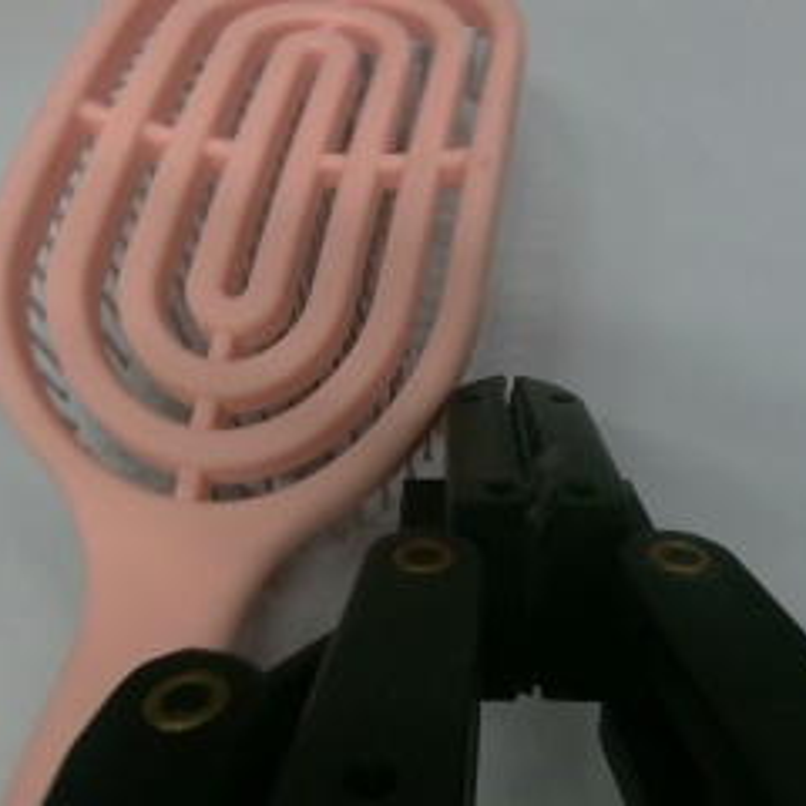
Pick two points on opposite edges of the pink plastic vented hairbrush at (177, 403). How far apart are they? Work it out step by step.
Real size ~ 5.4 cm
Edge pixels: (5, 403), (438, 403)
Apparent size = 438 - 5 = 433 px
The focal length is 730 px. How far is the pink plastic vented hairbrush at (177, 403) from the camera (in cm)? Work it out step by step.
Depth = focal length * real size / apparent size = 730 * 5.4 / 433 = 9.1 cm
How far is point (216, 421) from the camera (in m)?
0.092
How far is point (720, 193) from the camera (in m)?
0.158
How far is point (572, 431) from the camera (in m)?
0.088
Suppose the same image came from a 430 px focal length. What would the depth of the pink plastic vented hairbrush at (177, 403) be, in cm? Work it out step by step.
Depth = focal length * real size / apparent size = 430 * 5.4 / 433 = 5.4 cm
